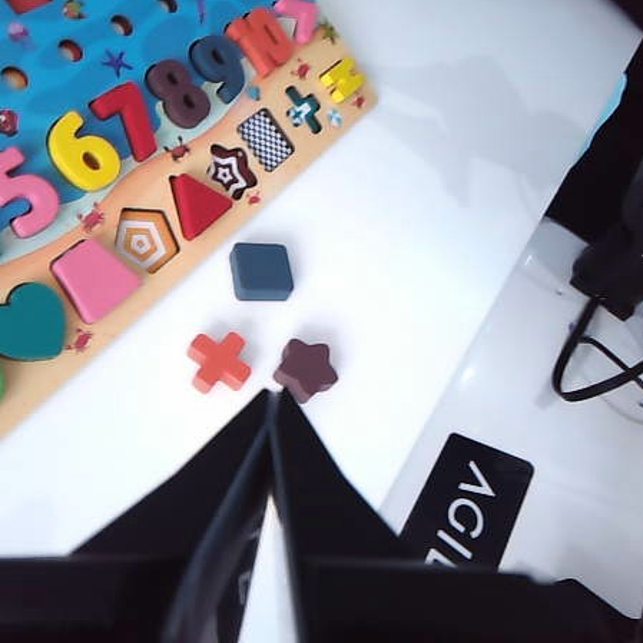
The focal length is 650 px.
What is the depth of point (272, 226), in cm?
38.2
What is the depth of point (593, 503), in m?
0.432
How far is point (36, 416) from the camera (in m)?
0.282
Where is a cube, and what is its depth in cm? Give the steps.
Location: (262, 272)
Edges: (231, 272), (291, 272)
Apparent size = 291 - 231 = 60 px
True size: about 3.4 cm
Distance = focal length * true size / apparent size = 650 * 3.4 / 60 = 36.8 cm
